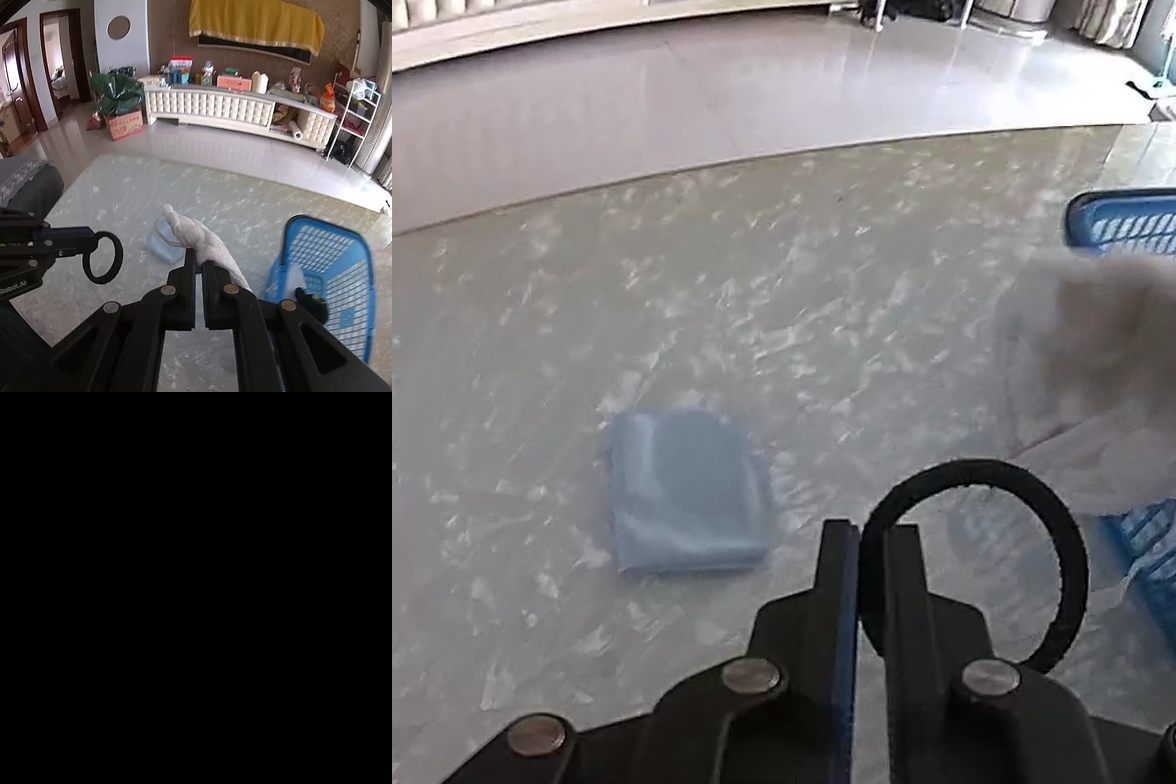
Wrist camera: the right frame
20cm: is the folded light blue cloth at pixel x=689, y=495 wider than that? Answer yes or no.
No.
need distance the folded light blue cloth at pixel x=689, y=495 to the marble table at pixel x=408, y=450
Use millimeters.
About 156mm.
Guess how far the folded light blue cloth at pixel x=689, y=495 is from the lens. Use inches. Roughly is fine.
The camera is 13in from the folded light blue cloth at pixel x=689, y=495.
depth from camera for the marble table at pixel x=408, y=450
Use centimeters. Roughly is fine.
Roughly 30cm from the viewpoint.
